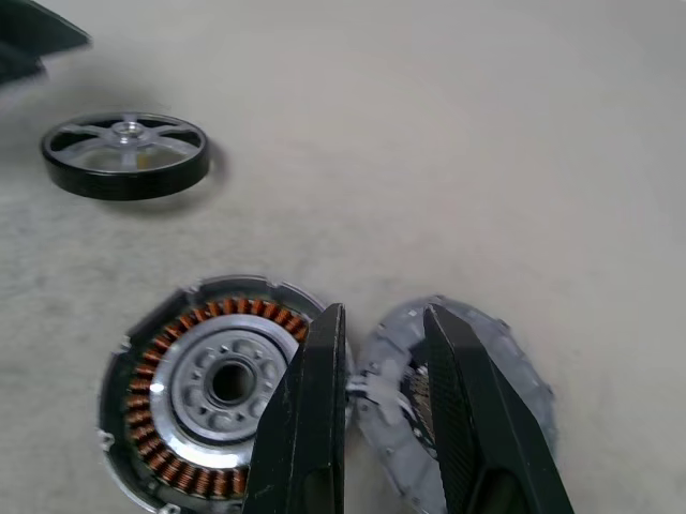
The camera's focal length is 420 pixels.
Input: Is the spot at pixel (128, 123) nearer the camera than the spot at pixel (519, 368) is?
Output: no
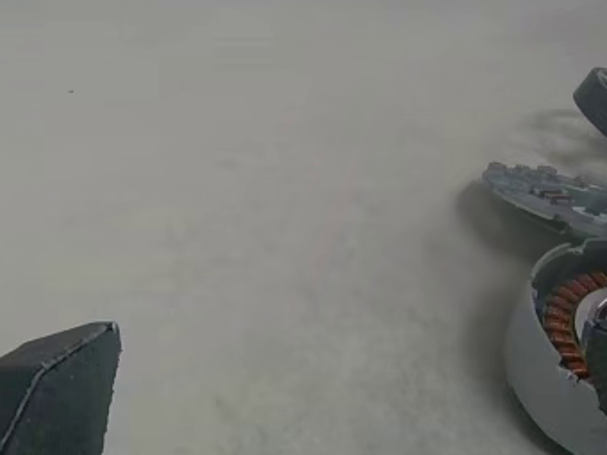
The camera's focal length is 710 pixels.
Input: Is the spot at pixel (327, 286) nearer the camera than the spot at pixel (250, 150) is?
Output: yes
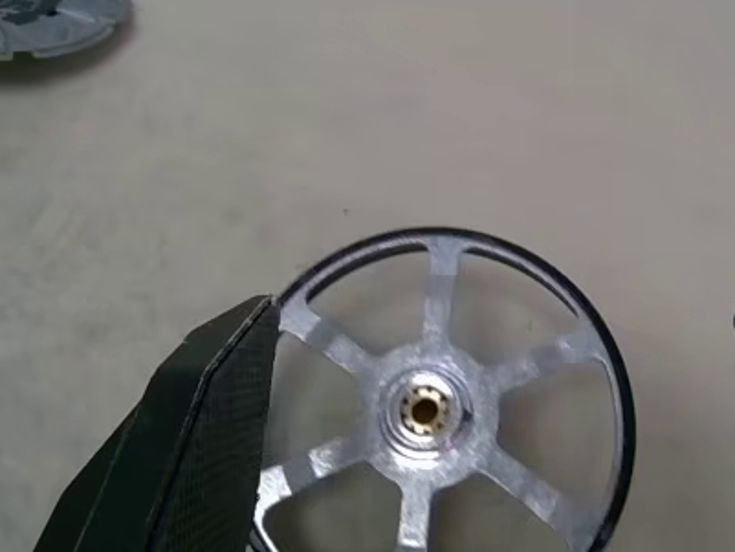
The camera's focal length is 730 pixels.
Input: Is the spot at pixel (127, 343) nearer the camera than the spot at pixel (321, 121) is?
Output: yes
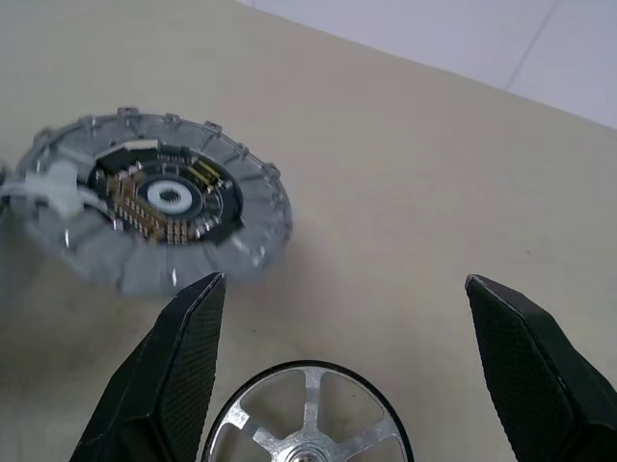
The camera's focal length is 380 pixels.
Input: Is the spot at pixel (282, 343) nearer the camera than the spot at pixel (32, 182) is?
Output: no
